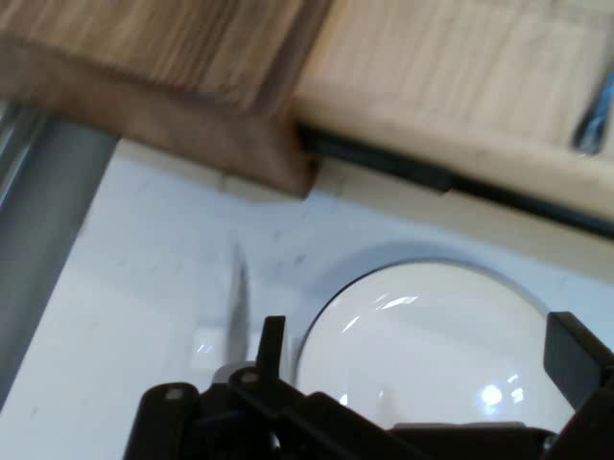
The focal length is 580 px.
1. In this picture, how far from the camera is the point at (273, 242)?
0.45m
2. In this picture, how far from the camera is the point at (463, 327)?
0.40m
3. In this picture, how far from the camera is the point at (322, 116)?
0.37m
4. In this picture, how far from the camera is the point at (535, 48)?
0.45m
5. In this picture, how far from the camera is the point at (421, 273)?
0.41m
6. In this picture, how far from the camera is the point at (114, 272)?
0.46m
